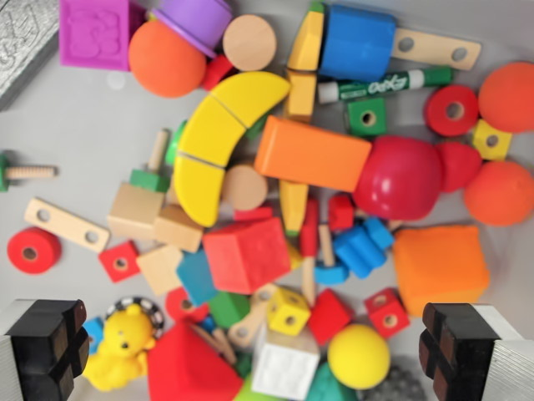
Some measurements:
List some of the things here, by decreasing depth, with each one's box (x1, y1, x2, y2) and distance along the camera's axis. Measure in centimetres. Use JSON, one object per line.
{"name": "yellow bear toy", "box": [83, 303, 156, 392], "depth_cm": 43.4}
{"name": "red cube block", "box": [98, 241, 140, 283], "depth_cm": 43.4}
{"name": "red cube block", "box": [307, 289, 354, 346], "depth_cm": 42.6}
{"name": "red cube block", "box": [365, 288, 410, 339], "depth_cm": 42.4}
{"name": "red cube block", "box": [300, 198, 319, 257], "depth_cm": 41.1}
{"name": "yellow ball", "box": [328, 324, 390, 390], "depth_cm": 40.9}
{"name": "orange cube", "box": [393, 226, 490, 317], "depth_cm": 39.8}
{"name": "red cube block", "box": [148, 323, 243, 401], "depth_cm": 39.7}
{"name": "red cube block", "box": [234, 203, 274, 221], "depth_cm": 39.0}
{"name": "red cube block", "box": [329, 194, 355, 231], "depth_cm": 38.8}
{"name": "green marker", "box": [318, 66, 453, 104], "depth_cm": 37.3}
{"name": "orange ball", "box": [464, 161, 534, 226], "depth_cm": 37.3}
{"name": "red toy apple", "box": [436, 142, 482, 193], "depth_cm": 37.0}
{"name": "orange ball", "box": [479, 62, 534, 133], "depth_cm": 35.9}
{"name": "red cube block", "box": [203, 217, 290, 294], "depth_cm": 35.8}
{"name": "red toy apple", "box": [353, 136, 443, 221], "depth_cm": 34.3}
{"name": "orange rectangular block", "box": [254, 116, 371, 192], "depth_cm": 33.3}
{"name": "magenta square block", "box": [59, 0, 144, 71], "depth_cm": 32.3}
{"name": "orange ball", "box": [129, 21, 206, 98], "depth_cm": 32.1}
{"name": "purple toy cup", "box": [154, 0, 232, 58], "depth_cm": 31.2}

